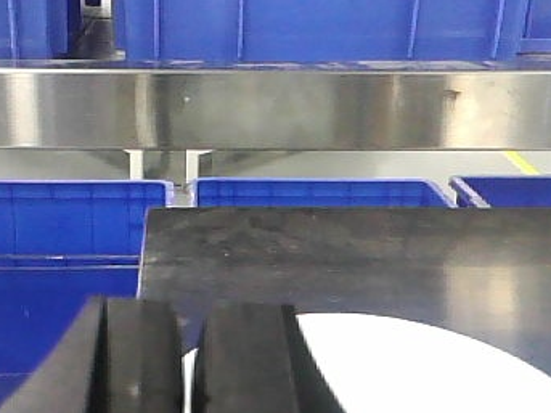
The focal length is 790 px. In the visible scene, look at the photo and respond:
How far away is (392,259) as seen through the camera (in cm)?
54.2

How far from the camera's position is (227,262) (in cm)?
52.7

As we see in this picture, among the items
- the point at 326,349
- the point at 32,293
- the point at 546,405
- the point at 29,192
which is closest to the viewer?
the point at 546,405

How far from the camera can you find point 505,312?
489 mm

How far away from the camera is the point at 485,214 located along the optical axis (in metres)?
0.612

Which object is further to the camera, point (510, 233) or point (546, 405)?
point (510, 233)

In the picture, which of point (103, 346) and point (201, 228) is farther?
point (201, 228)

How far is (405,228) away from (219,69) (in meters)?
0.175

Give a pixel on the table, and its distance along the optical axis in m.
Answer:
[331, 261], 0.535 m

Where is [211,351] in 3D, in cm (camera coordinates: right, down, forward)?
(-0.8, 1.8, 10.0)

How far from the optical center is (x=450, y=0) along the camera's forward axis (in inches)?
25.45

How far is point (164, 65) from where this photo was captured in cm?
59.1

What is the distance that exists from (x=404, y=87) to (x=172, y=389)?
1.674 ft

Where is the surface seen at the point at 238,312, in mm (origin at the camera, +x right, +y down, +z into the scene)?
(-5, 14, 109)

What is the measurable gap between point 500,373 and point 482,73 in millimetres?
281

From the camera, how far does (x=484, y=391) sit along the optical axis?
0.374 meters

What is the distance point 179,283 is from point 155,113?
14.1cm

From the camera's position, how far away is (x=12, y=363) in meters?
1.122
